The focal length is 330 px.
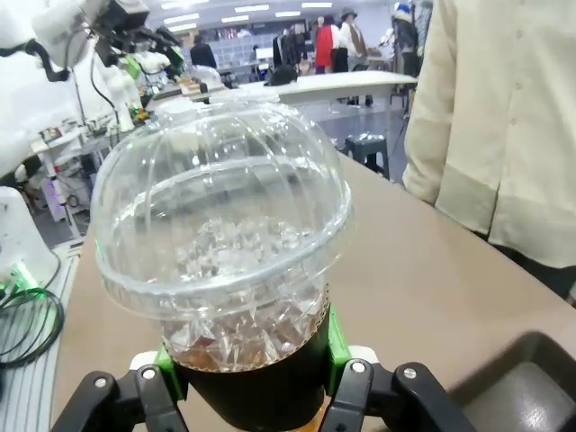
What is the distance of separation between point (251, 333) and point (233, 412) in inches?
1.85

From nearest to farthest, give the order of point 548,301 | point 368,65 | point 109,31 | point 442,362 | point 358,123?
1. point 442,362
2. point 548,301
3. point 109,31
4. point 358,123
5. point 368,65

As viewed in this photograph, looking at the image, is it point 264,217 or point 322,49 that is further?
point 322,49

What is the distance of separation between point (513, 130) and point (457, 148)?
0.362 ft

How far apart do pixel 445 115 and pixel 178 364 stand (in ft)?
1.764

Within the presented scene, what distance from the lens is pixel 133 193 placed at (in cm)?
8.5

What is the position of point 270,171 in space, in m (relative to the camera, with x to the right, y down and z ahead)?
(-0.005, -0.015, 0.089)

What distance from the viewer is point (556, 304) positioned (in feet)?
0.954

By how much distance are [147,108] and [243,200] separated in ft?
8.935

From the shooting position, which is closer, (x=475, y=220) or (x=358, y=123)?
(x=475, y=220)

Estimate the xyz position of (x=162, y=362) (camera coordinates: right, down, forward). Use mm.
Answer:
(-45, 49, 103)

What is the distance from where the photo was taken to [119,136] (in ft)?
6.686

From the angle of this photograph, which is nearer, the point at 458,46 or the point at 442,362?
the point at 442,362

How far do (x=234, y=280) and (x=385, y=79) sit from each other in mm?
2283

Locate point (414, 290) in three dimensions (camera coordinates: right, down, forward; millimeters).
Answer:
(148, 77, 359)

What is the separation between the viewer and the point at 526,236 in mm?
392

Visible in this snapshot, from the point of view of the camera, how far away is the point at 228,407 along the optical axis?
0.357 ft

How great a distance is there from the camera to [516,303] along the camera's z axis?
1.016 ft

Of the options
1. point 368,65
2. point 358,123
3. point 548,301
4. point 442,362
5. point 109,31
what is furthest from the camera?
point 368,65

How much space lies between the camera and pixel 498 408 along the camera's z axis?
0.211 m

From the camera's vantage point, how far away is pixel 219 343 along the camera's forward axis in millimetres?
90

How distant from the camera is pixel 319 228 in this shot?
3.53 inches

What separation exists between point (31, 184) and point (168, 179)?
3281mm
